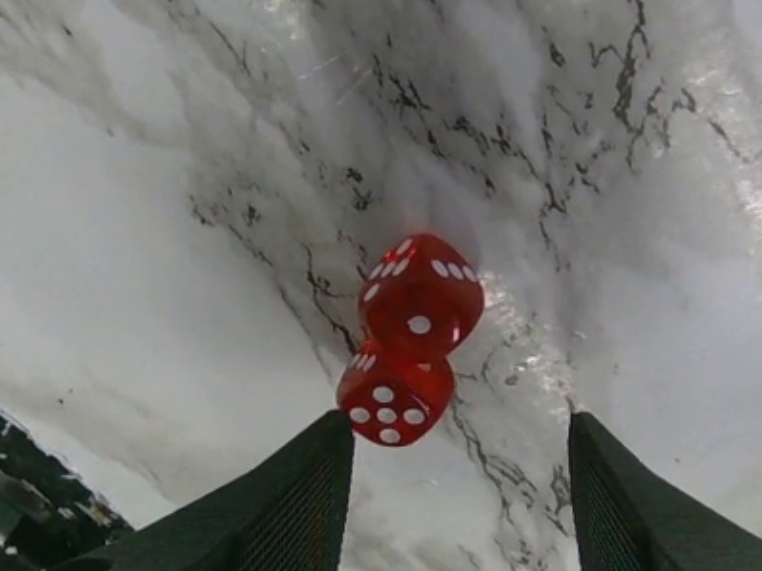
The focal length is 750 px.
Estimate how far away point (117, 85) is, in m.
0.13
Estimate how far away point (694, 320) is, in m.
0.16
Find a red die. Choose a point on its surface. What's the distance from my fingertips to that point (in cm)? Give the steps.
Where the fingertips would meet: at (458, 428), depth: about 14.9 cm
Red die: at (420, 299), depth: about 13.3 cm
Ahead = object depth - fingertip depth = 13.3 - 14.9 = -1.6 cm
Right of the fingertips: about -0.6 cm
Down from the fingertips: about -2.5 cm
Total distance = sqrt(ahead^2 + right^2 + down^2) = sqrt((-1.6)^2 + (-0.6)^2 + (-2.5)^2) = 3.0 cm
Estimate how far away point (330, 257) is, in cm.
14.7
